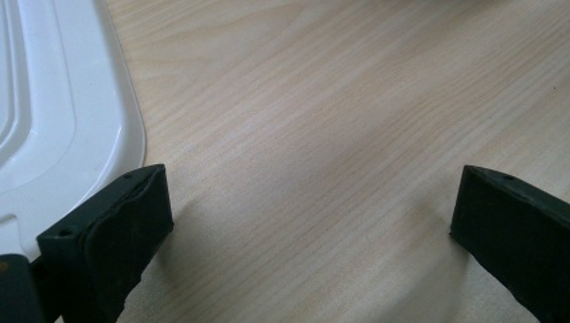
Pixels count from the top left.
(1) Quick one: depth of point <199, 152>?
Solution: The camera is 4 inches from point <199, 152>.
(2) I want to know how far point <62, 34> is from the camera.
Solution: Maybe 5 inches.
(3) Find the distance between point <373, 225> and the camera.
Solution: It's about 4 inches away.
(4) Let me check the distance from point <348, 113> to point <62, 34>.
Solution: approx 5 inches
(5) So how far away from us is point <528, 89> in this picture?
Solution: It's roughly 5 inches from the lens.
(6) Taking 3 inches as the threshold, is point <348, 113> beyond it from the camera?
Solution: Yes.
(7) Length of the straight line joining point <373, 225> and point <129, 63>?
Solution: About 5 inches.
